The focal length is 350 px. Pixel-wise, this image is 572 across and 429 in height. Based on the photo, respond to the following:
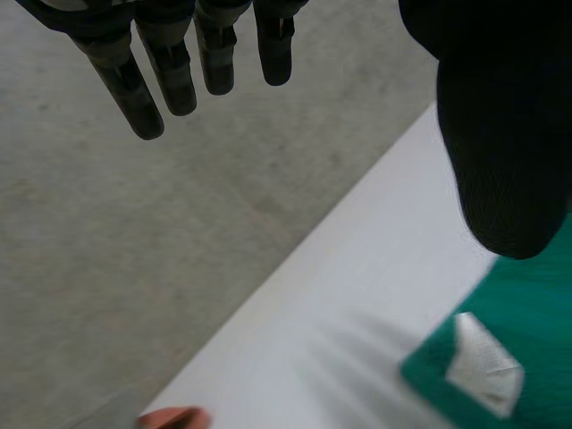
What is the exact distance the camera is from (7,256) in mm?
561

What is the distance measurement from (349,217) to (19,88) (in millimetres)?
590

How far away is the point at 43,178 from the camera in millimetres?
578

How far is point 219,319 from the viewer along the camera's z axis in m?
0.667

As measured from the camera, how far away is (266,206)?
2.299ft

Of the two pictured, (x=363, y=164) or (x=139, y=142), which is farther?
(x=363, y=164)

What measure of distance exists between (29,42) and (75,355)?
0.528 meters

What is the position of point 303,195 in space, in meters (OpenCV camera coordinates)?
(0.034, -0.046, 0.726)

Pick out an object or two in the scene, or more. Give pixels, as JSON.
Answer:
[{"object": "green towel", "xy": [526, 358]}, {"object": "label", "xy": [483, 367]}]

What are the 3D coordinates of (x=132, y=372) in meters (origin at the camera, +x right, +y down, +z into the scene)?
(-0.273, 0.275, 0.618)

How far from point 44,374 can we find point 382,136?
790 mm

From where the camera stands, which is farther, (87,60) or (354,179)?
(354,179)

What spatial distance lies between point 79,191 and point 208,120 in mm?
260

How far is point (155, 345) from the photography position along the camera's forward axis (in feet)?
2.069

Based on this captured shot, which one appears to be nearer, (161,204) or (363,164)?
(161,204)

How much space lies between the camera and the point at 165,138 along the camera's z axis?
0.642m

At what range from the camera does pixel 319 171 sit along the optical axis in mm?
738

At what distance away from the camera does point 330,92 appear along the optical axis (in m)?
0.749
